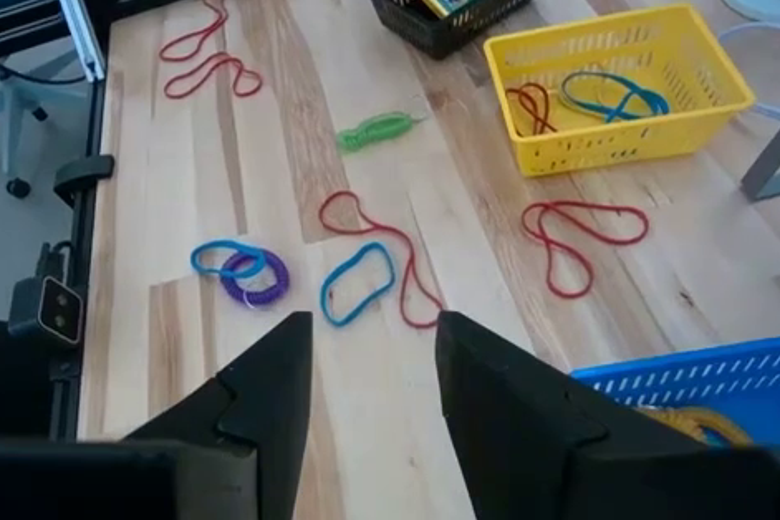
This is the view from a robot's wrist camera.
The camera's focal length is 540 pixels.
Tell me the sideways offset of the black bin at (x=439, y=37) relative to the end effector. Answer in a sentence.

The left-right offset of the black bin at (x=439, y=37) with respect to the end effector is 9.2 centimetres to the right.

Does aligning the hand with the blue bin at (x=774, y=381) involve moving right?

Yes.

How far laterally do the gripper fingers have to travel to be aligned with the small green coil? Answer in a sentence.

Measured left/right from the fingertips, the small green coil sits 4.1 centimetres to the right.

What is the remaining forward travel for the fingers to reach the small green coil? Answer in a sentence.

Only counting the approach direction, the small green coil is forward of the fingertip plane by 38.1 centimetres.

How far in the gripper's pointing direction does the blue bin at (x=774, y=381) lie beyond the fingertips? Answer in a sentence.

Moving straight along its axis, the tool tip reaches the level of the blue bin at (x=774, y=381) after 15.0 centimetres.

In the direction the gripper is pointing, how far off is the black bin at (x=439, y=37)? Answer in a sentence.

The black bin at (x=439, y=37) lies ahead of the gripper tips, along the gripper axis, by 41.7 centimetres.

